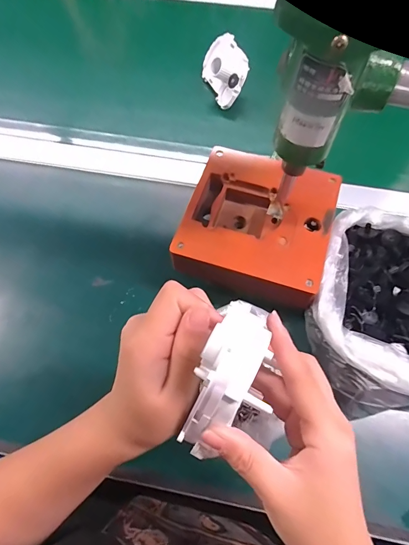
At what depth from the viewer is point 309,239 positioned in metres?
0.356

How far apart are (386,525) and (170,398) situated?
10.39 inches

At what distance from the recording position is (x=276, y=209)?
0.381 meters

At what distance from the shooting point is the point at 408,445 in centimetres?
33.9

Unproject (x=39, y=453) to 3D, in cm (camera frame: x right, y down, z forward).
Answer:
(-11.9, 13.1, 25.3)

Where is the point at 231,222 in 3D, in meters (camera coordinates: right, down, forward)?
(0.031, -0.058, 0.406)

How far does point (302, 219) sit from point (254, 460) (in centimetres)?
24.8

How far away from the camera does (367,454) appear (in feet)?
1.146

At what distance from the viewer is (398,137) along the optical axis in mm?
936

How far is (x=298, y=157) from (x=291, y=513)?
23.3 cm

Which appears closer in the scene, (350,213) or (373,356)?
(373,356)

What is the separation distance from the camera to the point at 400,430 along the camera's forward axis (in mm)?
347

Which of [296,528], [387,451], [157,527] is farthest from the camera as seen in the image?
[387,451]

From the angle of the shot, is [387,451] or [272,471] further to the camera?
[387,451]

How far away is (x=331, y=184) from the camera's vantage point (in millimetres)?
382

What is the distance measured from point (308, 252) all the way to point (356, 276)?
59 mm

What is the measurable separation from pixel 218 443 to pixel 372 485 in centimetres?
23.8

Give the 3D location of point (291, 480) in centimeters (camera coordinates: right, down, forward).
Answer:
(4.6, 11.0, 18.5)

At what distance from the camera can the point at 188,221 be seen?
362mm

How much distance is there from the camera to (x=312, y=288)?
33.4 centimetres

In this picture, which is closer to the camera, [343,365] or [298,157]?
[298,157]

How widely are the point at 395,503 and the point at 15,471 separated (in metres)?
0.323

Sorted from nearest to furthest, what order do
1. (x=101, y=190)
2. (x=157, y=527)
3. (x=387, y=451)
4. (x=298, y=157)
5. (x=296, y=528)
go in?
(x=296, y=528) → (x=298, y=157) → (x=157, y=527) → (x=387, y=451) → (x=101, y=190)
